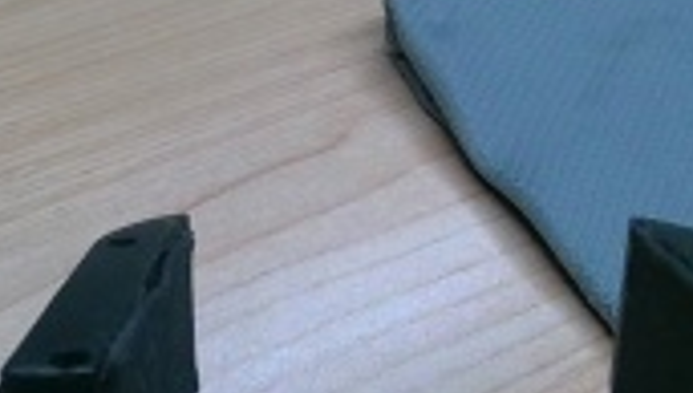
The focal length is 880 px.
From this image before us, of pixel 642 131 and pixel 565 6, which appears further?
pixel 565 6

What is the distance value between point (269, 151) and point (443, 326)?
56mm

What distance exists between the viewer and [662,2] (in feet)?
0.838

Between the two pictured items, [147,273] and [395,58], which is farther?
[395,58]

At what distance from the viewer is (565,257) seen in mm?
184

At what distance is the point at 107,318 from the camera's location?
0.076m

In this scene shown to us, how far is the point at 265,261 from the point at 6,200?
54 millimetres

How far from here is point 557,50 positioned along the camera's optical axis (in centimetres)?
23.1

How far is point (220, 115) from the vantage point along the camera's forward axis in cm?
20.1

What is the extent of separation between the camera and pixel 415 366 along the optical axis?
0.545 feet

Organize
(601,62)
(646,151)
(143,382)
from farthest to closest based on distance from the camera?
(601,62) → (646,151) → (143,382)

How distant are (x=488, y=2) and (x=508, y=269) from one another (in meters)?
0.080

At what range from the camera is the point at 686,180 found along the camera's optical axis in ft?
0.683

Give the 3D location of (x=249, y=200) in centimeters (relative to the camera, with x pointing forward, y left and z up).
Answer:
(18.6, 2.1, -0.1)

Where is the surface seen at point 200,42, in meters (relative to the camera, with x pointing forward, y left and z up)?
(0.216, 0.036, 0.038)

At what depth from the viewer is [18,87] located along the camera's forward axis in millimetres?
195

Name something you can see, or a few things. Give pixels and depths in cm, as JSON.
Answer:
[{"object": "cloth", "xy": [678, 115], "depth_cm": 22.4}]
